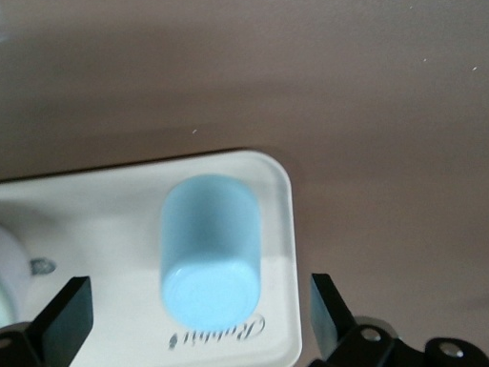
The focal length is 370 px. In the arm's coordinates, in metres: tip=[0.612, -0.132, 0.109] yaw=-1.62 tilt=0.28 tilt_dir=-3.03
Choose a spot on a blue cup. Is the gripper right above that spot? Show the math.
Blue cup: at (210, 258)
Spot straight below the gripper: (203, 237)
Error right in the image ≈ 0.003 m
Error up in the image ≈ -0.005 m
Image right, in the arm's axes = (cos(yaw), sin(yaw)) = (cos(-1.62), sin(-1.62)) = (-0.049, -0.999)
Image up, in the arm's axes = (-sin(yaw), cos(yaw)) = (0.999, -0.049)
Move = error right × image right + error up × image up = 0.003 × (-0.049, -0.999) + (-0.005) × (0.999, -0.049) = (-0.005, -0.003) m
Target = tip + move = (0.612, -0.132) + (-0.005, -0.003) = (0.607, -0.135) m
Length of the move = √((-0.005)² + (-0.003)²) = 0.006 m
Lined up (within 0.02 m)? 0.006 < 0.02, so yes
